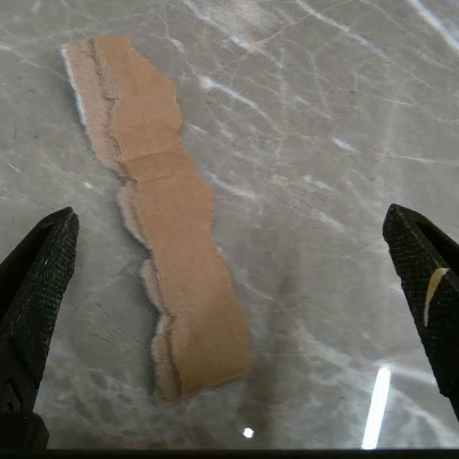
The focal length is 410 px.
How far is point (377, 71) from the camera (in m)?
0.195
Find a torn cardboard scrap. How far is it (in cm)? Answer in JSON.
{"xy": [164, 216], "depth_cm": 13.1}
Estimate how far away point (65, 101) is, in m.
0.143
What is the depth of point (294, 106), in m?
0.172
